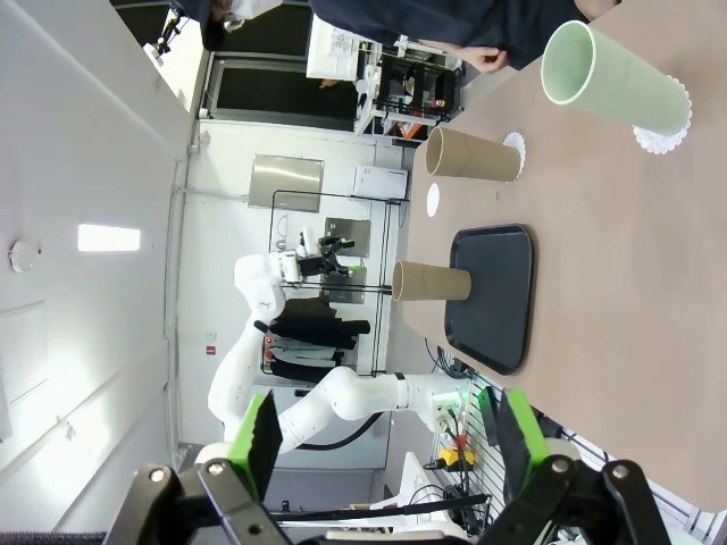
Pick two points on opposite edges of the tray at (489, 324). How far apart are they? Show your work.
Physical span ≈ 26.6 cm
Edge pixels: (483, 363), (495, 227)
Apparent span = √((495 - 483)² + (363 - 227)²) = 137 px
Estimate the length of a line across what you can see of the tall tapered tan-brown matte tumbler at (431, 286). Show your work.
Physical span ≈ 6.9 cm
Edge pixels: (431, 266), (431, 299)
Apparent span = 299 - 266 = 33 px
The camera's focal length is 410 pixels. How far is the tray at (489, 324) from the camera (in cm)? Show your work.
Depth = focal length · physical span / apparent span = 410 · 26.6 / 137 = 79.6 cm
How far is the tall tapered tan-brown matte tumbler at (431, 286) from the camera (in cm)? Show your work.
Depth = focal length · physical span / apparent span = 410 · 6.9 / 33 = 85.7 cm
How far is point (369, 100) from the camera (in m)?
3.197
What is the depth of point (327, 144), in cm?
460.3
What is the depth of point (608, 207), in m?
0.461
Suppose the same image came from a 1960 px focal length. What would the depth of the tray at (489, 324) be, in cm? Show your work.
Depth = focal length · physical span / apparent span = 1960 · 26.6 / 137 = 380.6 cm
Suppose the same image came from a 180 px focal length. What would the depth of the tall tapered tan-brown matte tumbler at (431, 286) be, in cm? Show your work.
Depth = focal length · physical span / apparent span = 180 · 6.9 / 33 = 37.6 cm
